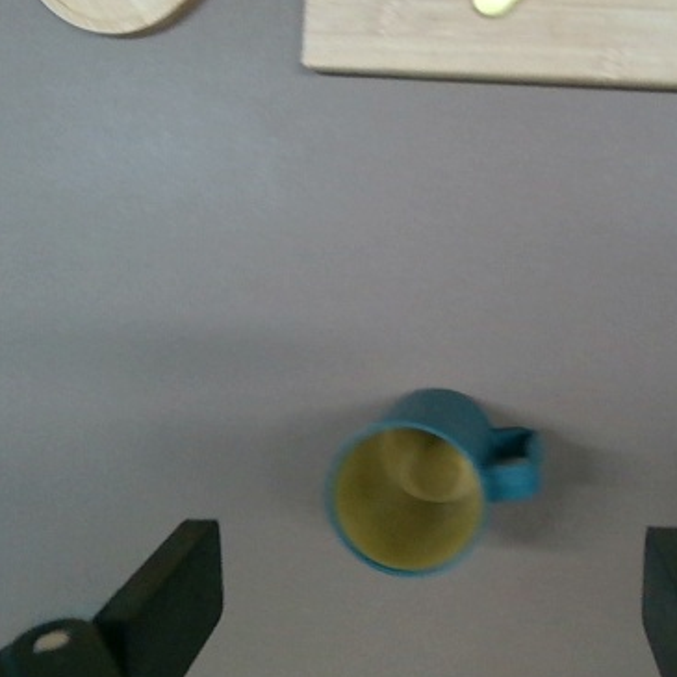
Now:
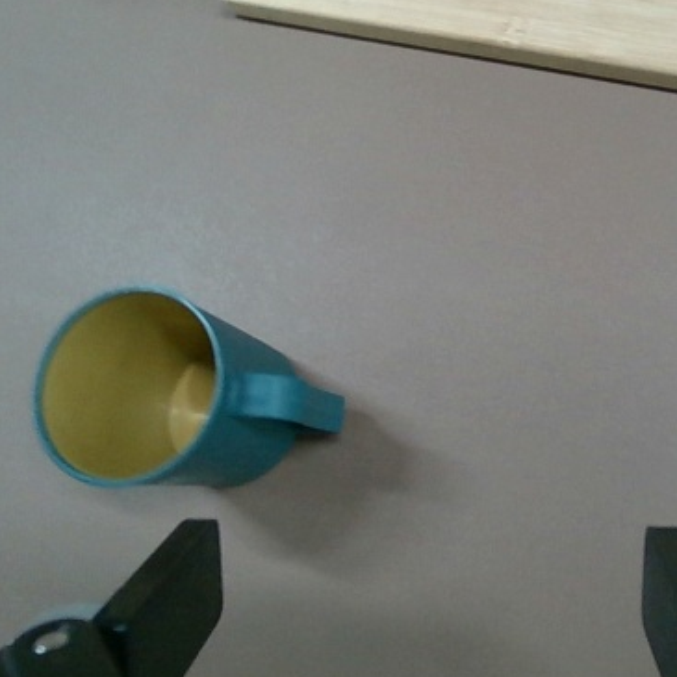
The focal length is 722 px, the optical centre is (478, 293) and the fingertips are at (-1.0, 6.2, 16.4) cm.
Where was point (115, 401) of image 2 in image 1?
[368, 500]
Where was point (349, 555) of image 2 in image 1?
[560, 536]
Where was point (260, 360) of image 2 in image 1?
[476, 435]
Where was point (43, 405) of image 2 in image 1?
[341, 525]
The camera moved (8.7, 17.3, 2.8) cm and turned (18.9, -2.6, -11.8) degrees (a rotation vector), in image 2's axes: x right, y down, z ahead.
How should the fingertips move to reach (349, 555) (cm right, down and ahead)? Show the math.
Match in image 1: (560, 536)
Lens distortion: small
With the camera's turn undone = (560, 536) rotated by (-18.9, 2.6, 11.8) degrees = (523, 867)
Shift in y = 867 − 555 = 312 px
Pixels from centre = 867 − 293 = 574 px
Depth = (focal length × move down − pixels from centre × move ahead) / shift = (722 × 17.3 − 574 × 2.8) / 312 = (12490.6 − 1607.2) / 312 = 10883.4 / 312 = 34.9 cm
Right of the camera = (x − centre x) × depth / focal length = (349 − 478) × 34.9 / 722 = -6.2 cm
Down from the camera = (y − centre y) × depth / focal length = (555 − 293) × 34.9 / 722 = 12.7 cm
From the fingertips = (right, down, depth) − fingertips = (-6.2, 12.7, 34.9) − (-1.0, 6.2, 16.4) = (-5.2, 6.5, 18.5) cm
Between the fingers? no
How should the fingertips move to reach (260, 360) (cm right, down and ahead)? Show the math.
Match in image 1: (476, 435)
Lens distortion: small
With the camera's turn undone = (476, 435) rotated by (-18.9, 2.6, 11.8) degrees = (451, 708)
Shift in y = 708 − 360 = 348 px
Pixels from centre = 708 − 293 = 415 px
Depth = (focal length × move down − pixels from centre × move ahead) / shift = (722 × 17.3 − 415 × 2.8) / 348 = (12490.6 − 1162) / 348 = 11328.6 / 348 = 32.6 cm
Right of the camera = (x − centre x) × depth / focal length = (260 − 478) × 32.6 / 722 = -9.8 cm
Down from the camera = (y − centre y) × depth / focal length = (360 − 293) × 32.6 / 722 = 3.0 cm
From the fingertips = (right, down, depth) − fingertips = (-9.8, 3.0, 32.6) − (-1.0, 6.2, 16.4) = (-8.8, -3.2, 16.2) cm
Between the fingers? no
